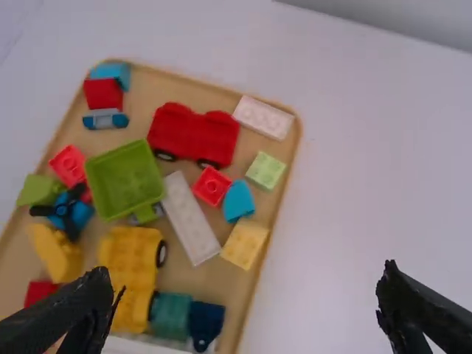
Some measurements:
the red block @ (x=210, y=188) left/right of gripper: left
the wooden tray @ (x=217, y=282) L/R of the gripper: left
the pale green block @ (x=266, y=169) left/right from fingers: 25 mm to the right
